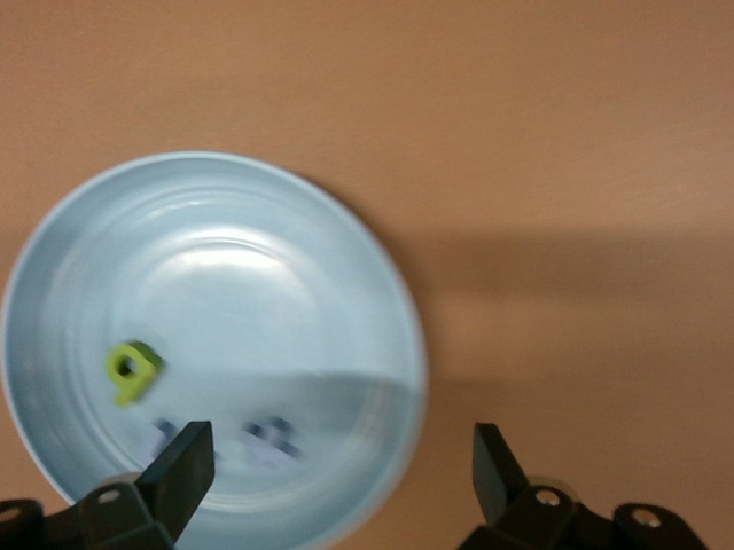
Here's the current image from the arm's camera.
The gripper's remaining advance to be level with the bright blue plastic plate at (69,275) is 0.055 m.
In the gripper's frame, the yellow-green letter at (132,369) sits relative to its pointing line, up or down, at 0.011 m up.
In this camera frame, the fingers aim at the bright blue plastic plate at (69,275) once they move up.
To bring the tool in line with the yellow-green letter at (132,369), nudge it left.
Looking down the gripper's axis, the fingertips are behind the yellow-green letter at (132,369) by 0.062 m.
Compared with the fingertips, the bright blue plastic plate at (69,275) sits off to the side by 0.136 m left.
